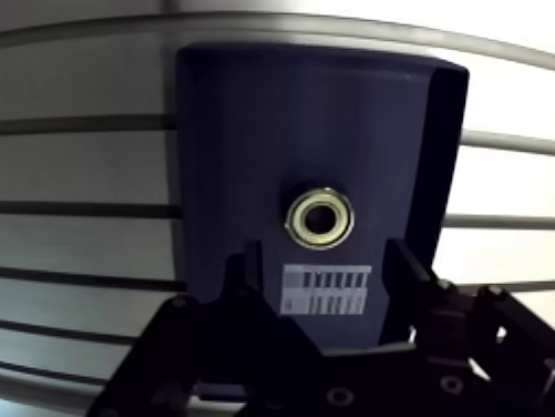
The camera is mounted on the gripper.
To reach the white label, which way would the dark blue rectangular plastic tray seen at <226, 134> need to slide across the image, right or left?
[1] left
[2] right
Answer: [2]
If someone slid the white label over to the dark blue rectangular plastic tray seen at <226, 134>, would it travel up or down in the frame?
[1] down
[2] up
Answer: [2]
